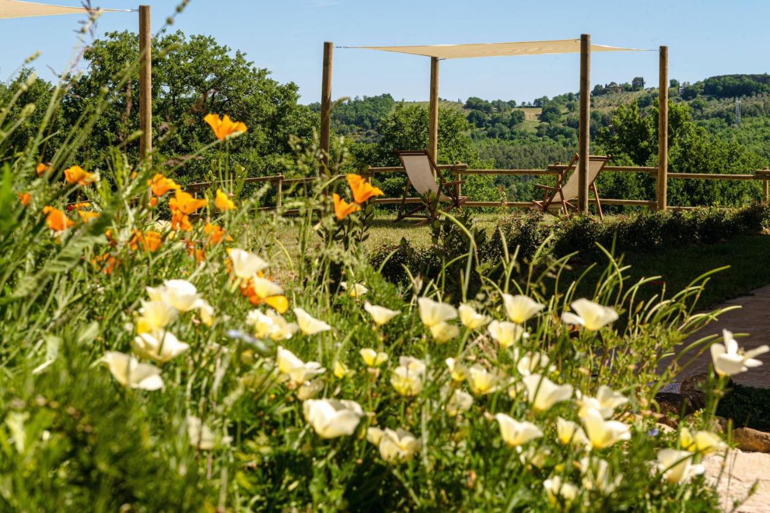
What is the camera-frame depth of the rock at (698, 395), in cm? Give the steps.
Opposite edges: (691, 407), (732, 379)
Real span across the line of sight ≈ 30.1 cm
Span in the image = sqrt((732 - 691)^2 + (407 - 379)^2) = 50 px
Focal length ≈ 1680 px
Distance from the camera = focal length * real span / span in the image = 1680 * 30.1 / 50 = 1011.4 cm
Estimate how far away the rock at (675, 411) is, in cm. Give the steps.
Opposite edges: (658, 407), (696, 407)
Real span across the line of sight ≈ 21.3 cm
Span in the image = 696 - 658 = 38 px
Distance from the camera = focal length * real span / span in the image = 1680 * 21.3 / 38 = 941.7 cm
